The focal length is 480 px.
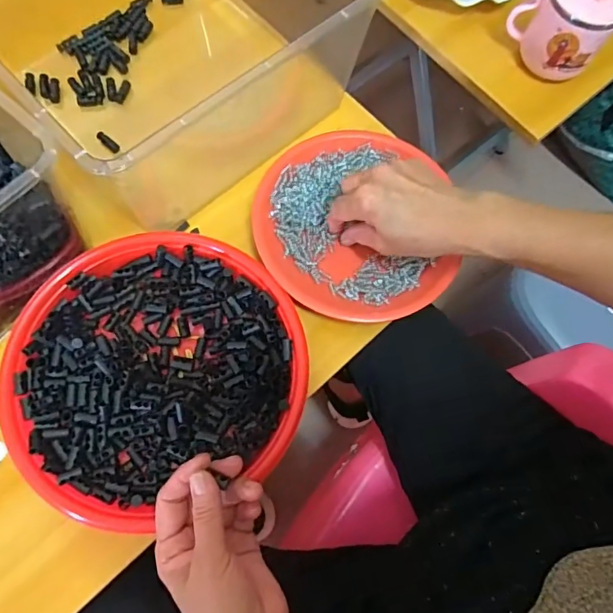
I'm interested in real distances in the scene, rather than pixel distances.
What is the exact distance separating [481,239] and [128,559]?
36.3cm

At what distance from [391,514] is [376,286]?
295 mm

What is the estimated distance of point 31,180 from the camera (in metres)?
0.309

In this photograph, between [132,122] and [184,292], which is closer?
[184,292]

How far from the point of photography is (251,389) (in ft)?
1.295

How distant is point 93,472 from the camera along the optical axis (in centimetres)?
37.2

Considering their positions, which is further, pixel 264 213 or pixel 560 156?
pixel 560 156

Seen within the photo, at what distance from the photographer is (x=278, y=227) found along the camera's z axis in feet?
1.490

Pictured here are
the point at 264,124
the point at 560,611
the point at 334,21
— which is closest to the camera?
the point at 560,611

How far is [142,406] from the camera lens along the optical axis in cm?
38.3

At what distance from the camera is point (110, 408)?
385 mm

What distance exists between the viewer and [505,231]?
0.343 metres

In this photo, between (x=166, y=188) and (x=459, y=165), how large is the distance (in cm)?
85.6

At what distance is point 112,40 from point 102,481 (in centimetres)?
45.0

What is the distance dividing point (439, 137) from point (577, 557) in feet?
3.201

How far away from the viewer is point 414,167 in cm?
39.2

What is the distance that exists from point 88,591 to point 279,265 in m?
0.301

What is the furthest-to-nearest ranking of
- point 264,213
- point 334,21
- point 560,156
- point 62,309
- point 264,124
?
1. point 560,156
2. point 264,124
3. point 264,213
4. point 62,309
5. point 334,21

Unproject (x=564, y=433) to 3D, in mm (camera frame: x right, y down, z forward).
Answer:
(253, 124, 466)

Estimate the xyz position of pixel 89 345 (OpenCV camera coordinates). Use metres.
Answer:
(-0.181, 0.033, 0.401)

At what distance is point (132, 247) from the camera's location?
0.428m

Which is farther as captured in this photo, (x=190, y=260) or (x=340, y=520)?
(x=340, y=520)

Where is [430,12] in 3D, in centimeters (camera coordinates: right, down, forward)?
(14.6, -34.6, 56.8)
